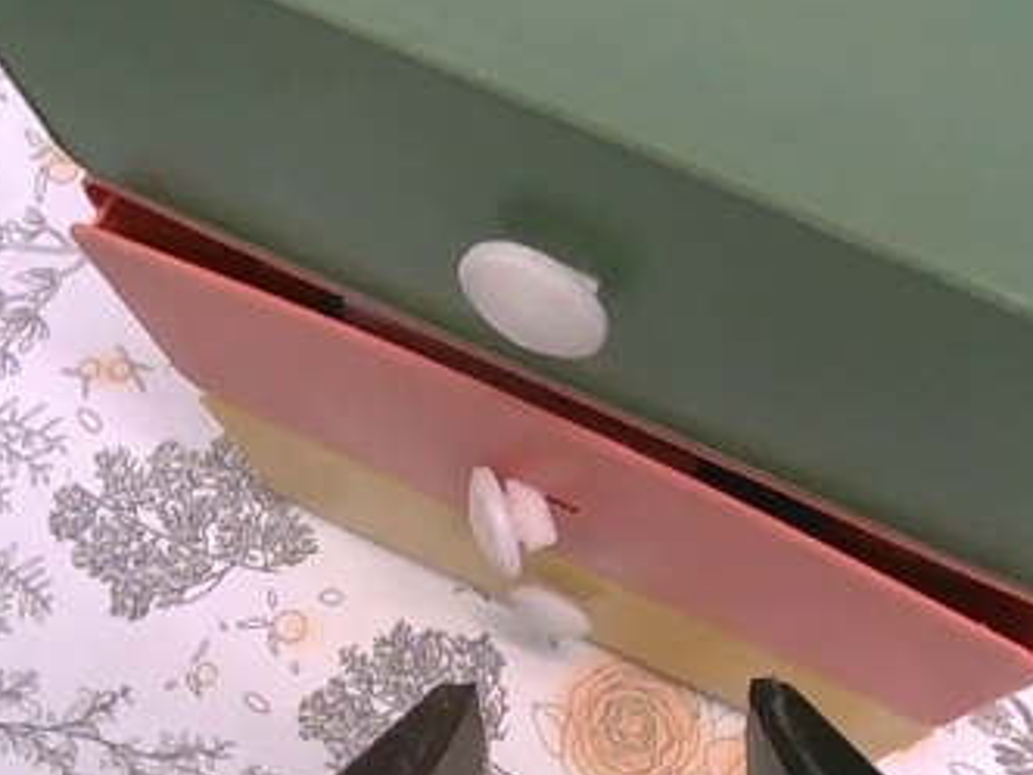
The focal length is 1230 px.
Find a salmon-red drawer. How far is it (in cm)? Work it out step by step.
Pixel: (654, 524)
Edge pixels: (100, 272), (1024, 683)
Size in the image = √((1024 - 100)² + (683 - 272)²) = 1011 px
Physical size ≈ 18.1 cm
Depth = focal length · physical size / size in the image = 1230 · 18.1 / 1011 = 22.0 cm
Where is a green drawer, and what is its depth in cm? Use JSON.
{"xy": [984, 138], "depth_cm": 13.6}
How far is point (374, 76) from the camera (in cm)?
14.1
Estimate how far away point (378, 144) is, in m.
0.154
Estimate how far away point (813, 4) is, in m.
0.141
